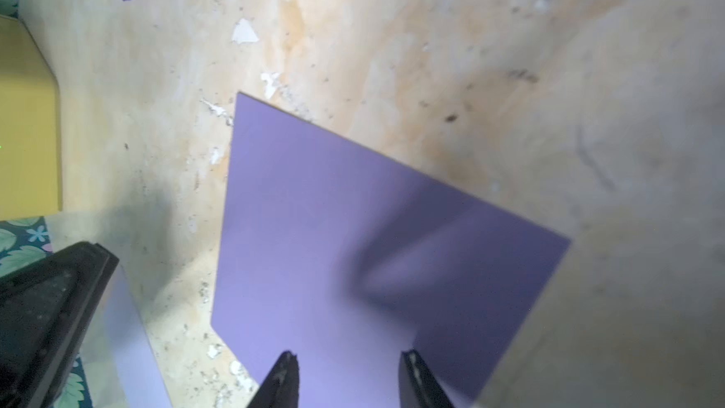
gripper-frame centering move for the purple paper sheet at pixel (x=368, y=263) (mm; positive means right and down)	(10, -23)
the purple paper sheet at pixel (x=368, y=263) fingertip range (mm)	34
